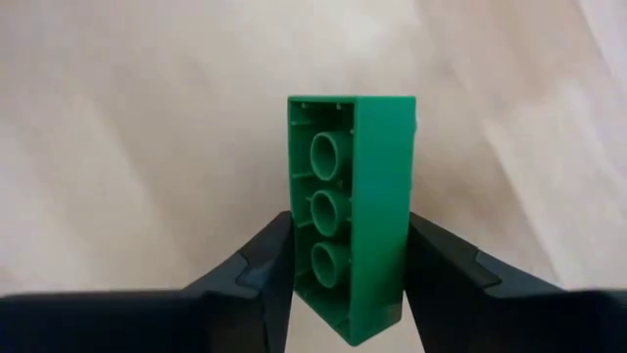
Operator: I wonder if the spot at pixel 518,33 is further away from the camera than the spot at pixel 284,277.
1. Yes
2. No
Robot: 1.
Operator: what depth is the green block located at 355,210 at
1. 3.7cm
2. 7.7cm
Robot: 2.
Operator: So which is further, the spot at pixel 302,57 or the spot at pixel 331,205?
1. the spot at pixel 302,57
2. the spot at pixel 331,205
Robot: 1.
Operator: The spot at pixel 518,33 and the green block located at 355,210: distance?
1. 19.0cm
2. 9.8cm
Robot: 2.
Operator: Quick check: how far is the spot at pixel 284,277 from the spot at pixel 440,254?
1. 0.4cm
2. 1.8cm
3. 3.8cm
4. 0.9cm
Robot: 3.
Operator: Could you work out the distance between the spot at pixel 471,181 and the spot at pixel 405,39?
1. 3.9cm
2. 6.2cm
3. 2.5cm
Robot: 2.
